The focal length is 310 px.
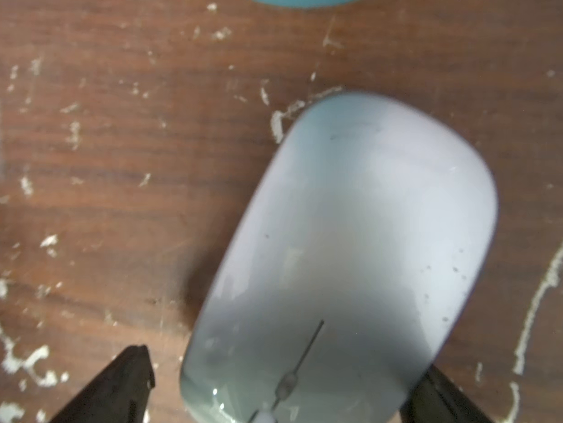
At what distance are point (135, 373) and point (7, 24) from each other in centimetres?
11.4

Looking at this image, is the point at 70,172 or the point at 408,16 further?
the point at 70,172

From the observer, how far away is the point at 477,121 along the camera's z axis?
83 mm

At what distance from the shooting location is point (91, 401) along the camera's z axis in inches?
2.93

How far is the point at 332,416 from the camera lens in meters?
0.084

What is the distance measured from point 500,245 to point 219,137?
85mm

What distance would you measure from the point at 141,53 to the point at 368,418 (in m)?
0.117

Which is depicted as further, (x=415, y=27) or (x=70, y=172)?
(x=70, y=172)

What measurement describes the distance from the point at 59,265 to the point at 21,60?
68 mm

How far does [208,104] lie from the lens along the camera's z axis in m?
0.091

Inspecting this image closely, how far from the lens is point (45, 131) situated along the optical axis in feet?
0.329

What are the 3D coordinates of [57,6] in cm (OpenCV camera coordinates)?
(-7.2, -6.1, 9.1)

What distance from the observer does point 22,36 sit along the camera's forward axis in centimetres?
9.5

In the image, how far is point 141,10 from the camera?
0.289 ft

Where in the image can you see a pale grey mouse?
(347,265)

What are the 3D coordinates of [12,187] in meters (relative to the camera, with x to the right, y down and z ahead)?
(-0.099, -0.008, 0.107)

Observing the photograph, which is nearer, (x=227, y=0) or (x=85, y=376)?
(x=227, y=0)

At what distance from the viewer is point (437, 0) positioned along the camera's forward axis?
7.8cm
